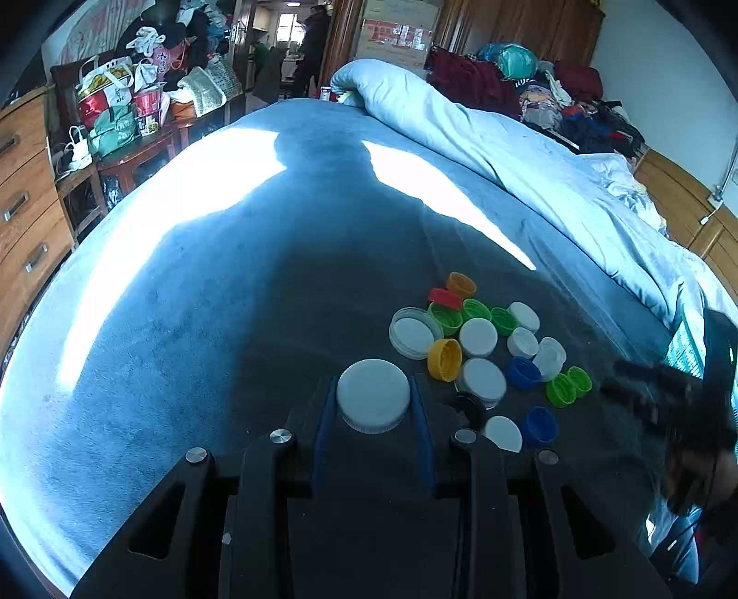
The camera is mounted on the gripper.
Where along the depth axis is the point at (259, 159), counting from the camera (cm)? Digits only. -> 39.4
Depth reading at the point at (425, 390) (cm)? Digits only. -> 10.5
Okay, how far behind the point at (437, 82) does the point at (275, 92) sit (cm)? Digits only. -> 140.7
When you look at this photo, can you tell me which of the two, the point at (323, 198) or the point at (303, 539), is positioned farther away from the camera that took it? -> point at (323, 198)
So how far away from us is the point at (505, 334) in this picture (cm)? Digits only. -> 23.6
